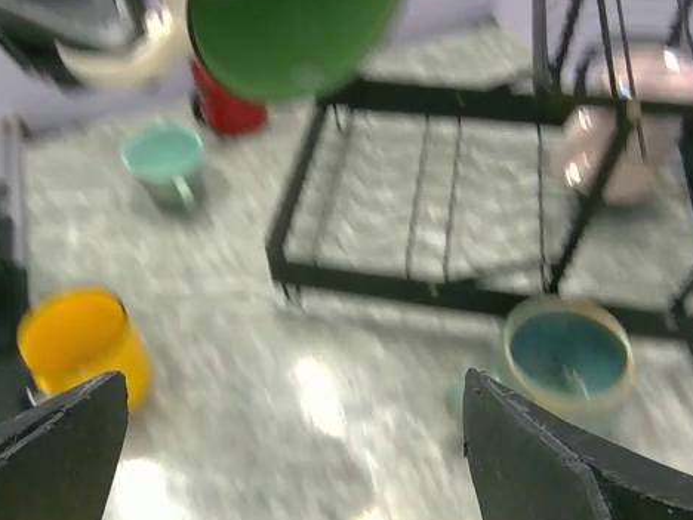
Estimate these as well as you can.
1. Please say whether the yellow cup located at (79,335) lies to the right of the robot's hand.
nope
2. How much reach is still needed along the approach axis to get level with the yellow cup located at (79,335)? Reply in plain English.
The approach-axis offset between the TCP and the yellow cup located at (79,335) is 9.0 in.
